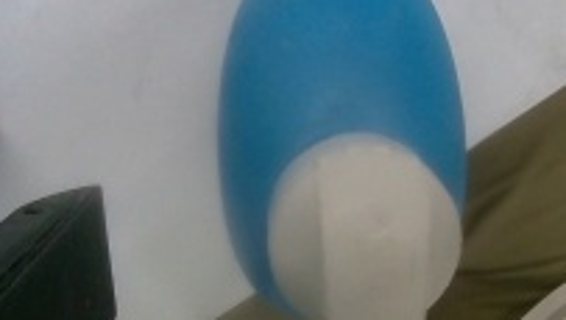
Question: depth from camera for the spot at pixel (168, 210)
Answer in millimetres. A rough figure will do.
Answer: Close to 299 mm.

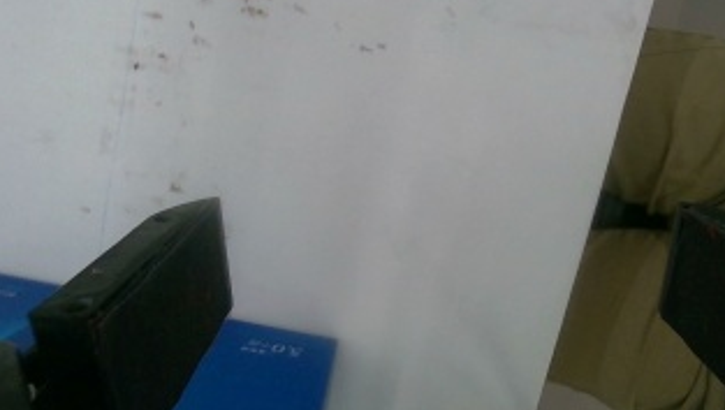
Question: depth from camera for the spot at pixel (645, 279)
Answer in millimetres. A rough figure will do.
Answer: Close to 420 mm.

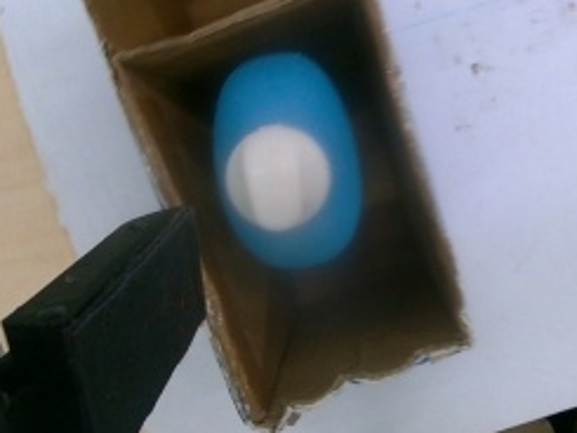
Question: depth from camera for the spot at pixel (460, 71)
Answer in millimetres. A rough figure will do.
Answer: Close to 337 mm.

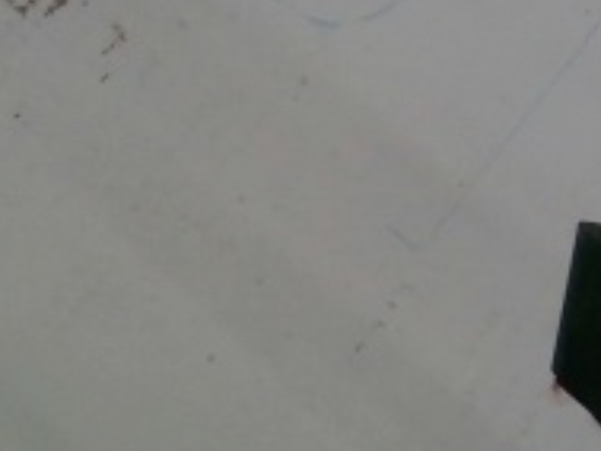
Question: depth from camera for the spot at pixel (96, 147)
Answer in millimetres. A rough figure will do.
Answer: Close to 304 mm.

